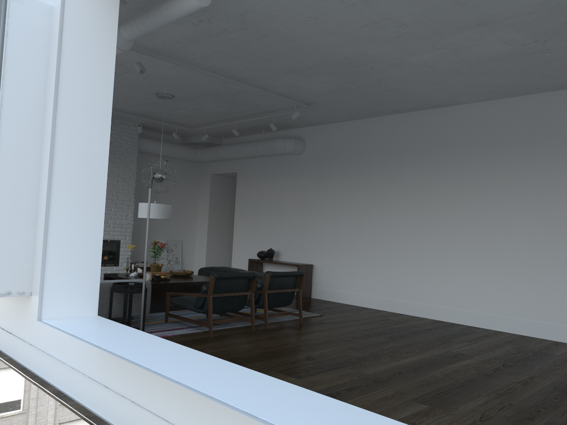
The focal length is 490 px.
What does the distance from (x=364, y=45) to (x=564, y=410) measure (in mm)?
3825

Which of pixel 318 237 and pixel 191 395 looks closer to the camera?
pixel 191 395

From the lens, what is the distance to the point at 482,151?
23.1 feet

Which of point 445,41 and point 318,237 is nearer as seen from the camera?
point 445,41

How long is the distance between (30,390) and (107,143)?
14240mm

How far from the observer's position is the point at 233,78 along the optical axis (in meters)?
6.64

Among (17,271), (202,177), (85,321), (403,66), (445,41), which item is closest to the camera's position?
(85,321)

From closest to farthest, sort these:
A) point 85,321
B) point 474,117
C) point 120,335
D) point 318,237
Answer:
point 120,335 → point 85,321 → point 474,117 → point 318,237

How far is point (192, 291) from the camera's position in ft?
22.9

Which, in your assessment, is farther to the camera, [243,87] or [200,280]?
[200,280]

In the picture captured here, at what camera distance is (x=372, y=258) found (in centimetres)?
821

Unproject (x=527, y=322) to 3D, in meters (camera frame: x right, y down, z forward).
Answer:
(3.21, 1.44, 6.45)

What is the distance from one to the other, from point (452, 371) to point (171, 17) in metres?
3.88

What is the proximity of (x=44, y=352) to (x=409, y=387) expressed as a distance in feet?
9.28

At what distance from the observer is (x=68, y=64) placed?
298cm

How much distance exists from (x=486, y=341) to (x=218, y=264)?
698cm

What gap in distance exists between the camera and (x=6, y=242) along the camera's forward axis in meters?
3.80

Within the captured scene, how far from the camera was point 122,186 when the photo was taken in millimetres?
9673

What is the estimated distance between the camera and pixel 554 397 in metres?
3.90

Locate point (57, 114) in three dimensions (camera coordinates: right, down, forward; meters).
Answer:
(-1.35, -0.58, 2.93)

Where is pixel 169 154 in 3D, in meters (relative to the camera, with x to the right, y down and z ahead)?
(-2.46, -1.26, 10.63)

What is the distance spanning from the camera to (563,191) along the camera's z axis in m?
6.27

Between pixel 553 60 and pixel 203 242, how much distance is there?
814 cm
